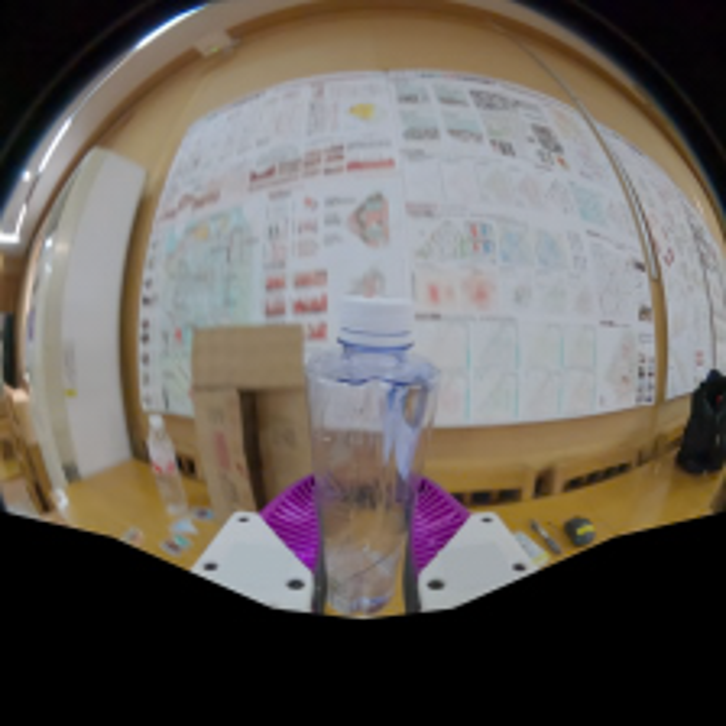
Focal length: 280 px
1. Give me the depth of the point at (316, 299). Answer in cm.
62.4cm
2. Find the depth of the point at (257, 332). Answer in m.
0.451m
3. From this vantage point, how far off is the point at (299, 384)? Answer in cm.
46.2cm
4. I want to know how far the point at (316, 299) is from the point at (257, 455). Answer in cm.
35.7cm
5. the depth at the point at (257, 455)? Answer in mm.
502mm
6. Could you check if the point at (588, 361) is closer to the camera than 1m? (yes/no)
yes
